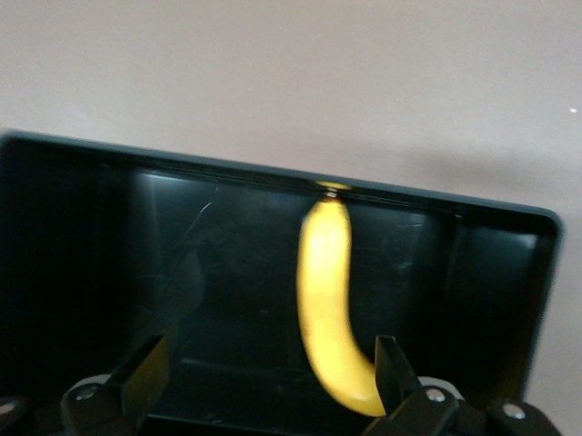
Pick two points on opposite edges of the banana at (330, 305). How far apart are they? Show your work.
True size ≈ 15.8 cm
Opposite edges: (312, 208), (349, 408)
Size in pixels = √((349 − 312)² + (408 − 208)²) = 203 px
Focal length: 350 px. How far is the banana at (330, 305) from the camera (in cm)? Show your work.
Distance from the camera = focal length × true size / size in pixels = 350 × 15.8 / 203 = 27.2 cm
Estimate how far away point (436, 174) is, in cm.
28.9
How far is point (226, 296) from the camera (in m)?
0.30
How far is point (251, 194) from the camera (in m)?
0.29
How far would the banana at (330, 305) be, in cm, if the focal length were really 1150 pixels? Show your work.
Distance from the camera = focal length × true size / size in pixels = 1150 × 15.8 / 203 = 89.5 cm
